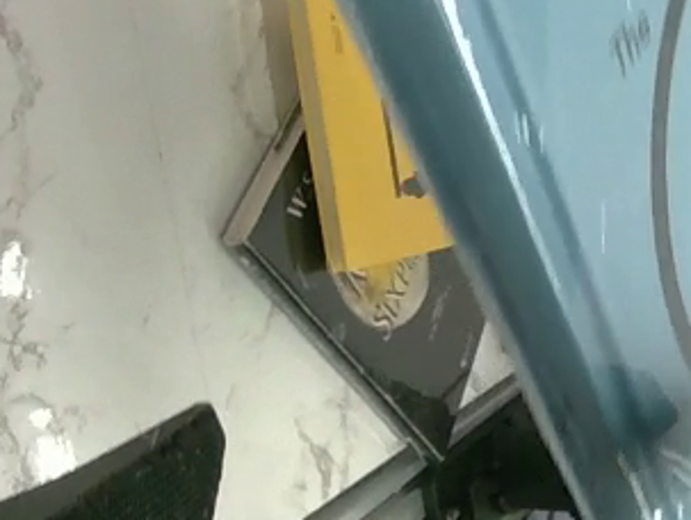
> Distance of the spot at (473, 416) from the lens (inches)?
Depth: 24.3 inches.
> Distance of the spot at (302, 58) from the lens (inches)?
Depth: 17.9 inches.
> Distance of the spot at (673, 5) from the lens (inches)?
Depth: 5.3 inches.
> Distance of the spot at (639, 518) from the lens (inches)?
Depth: 5.5 inches.
> Distance of the spot at (119, 222) from the lens (inches)?
Depth: 15.4 inches.
> Distance of the spot at (293, 493) from the lens (inches)?
Depth: 18.4 inches.
> Let me check the distance from the spot at (473, 416) to the spot at (639, 518). (Unit: inches)
Just about 19.1 inches.
